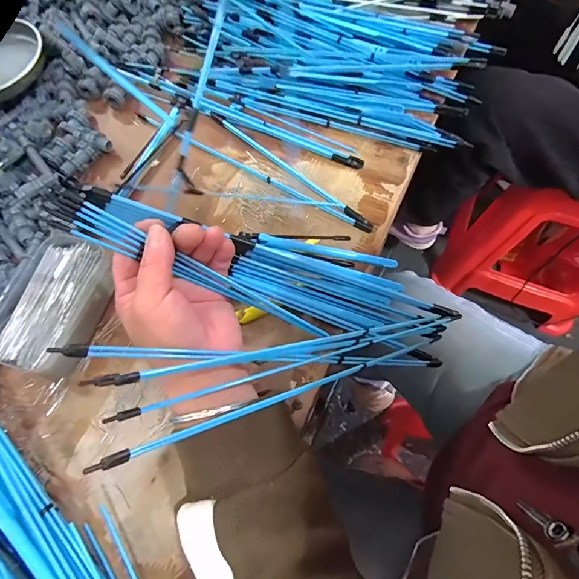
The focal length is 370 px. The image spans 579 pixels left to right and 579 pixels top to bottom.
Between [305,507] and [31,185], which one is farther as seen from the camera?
[31,185]

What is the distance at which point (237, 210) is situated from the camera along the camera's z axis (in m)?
0.388

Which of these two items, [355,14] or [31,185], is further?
[355,14]

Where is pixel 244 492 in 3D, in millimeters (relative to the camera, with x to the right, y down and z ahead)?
(-26, 119, 217)

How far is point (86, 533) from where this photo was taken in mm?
274

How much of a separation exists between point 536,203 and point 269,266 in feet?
2.520

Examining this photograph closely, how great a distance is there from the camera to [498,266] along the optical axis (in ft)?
3.889

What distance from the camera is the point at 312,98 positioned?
42.7 cm

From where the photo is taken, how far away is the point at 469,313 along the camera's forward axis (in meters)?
0.453

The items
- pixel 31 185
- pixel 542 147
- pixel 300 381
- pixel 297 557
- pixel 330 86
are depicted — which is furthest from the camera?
pixel 542 147

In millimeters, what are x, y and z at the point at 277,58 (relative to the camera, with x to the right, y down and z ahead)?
(-15, -277, 443)

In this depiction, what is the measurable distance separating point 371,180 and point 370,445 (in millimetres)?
853

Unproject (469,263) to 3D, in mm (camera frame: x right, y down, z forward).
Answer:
(541, -79, 1106)

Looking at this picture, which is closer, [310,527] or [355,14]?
[310,527]

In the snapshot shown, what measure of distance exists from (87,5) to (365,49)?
370 mm

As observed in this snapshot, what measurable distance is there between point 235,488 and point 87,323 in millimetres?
206

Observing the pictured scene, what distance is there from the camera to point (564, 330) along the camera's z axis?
1.110 metres

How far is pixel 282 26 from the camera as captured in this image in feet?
1.468

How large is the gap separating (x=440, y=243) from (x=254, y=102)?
0.903 m

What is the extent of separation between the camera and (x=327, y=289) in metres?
0.326

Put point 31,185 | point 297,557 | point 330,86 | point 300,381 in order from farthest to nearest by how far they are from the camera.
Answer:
1. point 330,86
2. point 31,185
3. point 300,381
4. point 297,557

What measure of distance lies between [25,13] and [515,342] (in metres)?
0.742

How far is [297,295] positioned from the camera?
0.317 meters
